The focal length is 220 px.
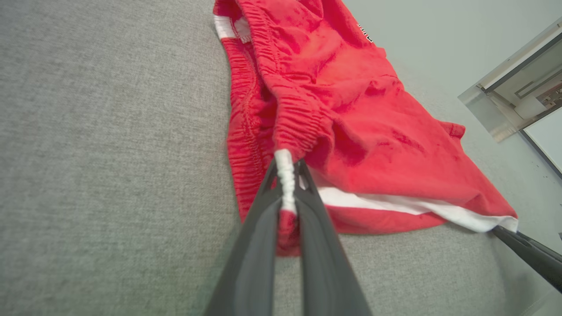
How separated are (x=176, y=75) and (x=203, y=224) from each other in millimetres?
94

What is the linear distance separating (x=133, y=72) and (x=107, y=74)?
0.50 inches

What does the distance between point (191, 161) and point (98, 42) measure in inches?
3.66

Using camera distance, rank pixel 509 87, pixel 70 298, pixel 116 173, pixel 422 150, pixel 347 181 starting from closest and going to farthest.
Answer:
pixel 70 298 → pixel 116 173 → pixel 347 181 → pixel 422 150 → pixel 509 87

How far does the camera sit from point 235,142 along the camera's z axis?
12.5 cm

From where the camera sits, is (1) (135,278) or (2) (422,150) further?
(2) (422,150)

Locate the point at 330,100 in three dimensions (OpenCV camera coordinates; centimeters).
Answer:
(3.8, -3.9, 16.2)

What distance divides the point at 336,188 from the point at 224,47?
0.453 ft

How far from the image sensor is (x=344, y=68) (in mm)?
210

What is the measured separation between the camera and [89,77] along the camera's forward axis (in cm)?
10.9

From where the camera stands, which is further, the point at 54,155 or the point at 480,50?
the point at 480,50

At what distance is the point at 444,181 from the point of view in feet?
0.639

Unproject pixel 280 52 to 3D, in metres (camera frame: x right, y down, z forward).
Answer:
(0.000, -0.075, 0.162)

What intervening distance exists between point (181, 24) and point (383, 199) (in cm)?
20.1

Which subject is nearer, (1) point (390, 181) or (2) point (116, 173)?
(2) point (116, 173)

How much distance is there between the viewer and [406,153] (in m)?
0.187

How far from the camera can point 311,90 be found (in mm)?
155

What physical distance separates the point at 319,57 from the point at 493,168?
352mm

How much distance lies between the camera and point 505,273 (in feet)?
0.671

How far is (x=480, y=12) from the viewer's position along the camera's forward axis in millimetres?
692

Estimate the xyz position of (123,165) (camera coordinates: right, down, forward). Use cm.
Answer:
(-7.2, 0.7, 9.7)

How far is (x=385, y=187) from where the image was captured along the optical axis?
0.153 meters

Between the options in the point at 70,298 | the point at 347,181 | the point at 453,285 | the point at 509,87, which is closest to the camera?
the point at 70,298
